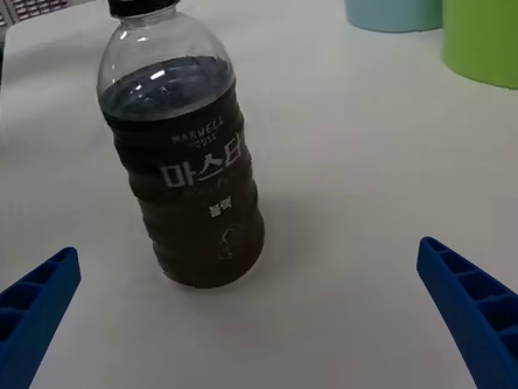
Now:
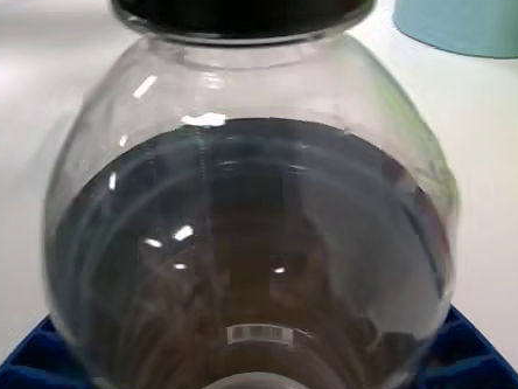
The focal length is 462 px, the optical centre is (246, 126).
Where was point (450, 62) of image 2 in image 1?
[381, 39]
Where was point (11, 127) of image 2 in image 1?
[75, 119]
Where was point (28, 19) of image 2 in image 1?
[75, 52]
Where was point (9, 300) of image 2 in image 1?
[91, 200]
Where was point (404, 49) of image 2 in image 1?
[349, 35]
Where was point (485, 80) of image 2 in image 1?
[404, 47]
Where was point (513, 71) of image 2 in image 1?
[427, 39]
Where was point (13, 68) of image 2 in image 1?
[70, 85]
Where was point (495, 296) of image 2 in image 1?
[373, 164]
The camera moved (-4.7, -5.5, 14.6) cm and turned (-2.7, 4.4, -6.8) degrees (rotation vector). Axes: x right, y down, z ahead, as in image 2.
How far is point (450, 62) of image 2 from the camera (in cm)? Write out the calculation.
In image 1: (381, 39)
Lens distortion: small
Without the rotation = (381, 39) rotated by (2.7, -4.4, 6.8) degrees = (355, 33)
Parallax in x = 355 − 450 = -95 px
Pixels from centre = 355 − 246 = 109 px
Depth = (focal length × move right − pixels from centre × move ahead) / parallax = (462 × (-4.7) − 109 × 14.6) / (-95) = (-2171.4 − 1591.4) / (-95) = -3762.8 / (-95) = 39.6 cm
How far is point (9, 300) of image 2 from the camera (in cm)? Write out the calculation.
In image 1: (91, 200)
Lens distortion: small
Without the rotation = (91, 200) rotated by (2.7, -4.4, 6.8) degrees = (45, 158)
Parallax in y = 158 − 300 = -142 px
Pixels from centre = 158 − 126 = 32 px
Depth = (focal length × move down − pixels from centre × move ahead) / parallax = (462 × (-5.5) − 32 × 14.6) / (-142) = (-2541 − 467.2) / (-142) = -3008.2 / (-142) = 21.2 cm
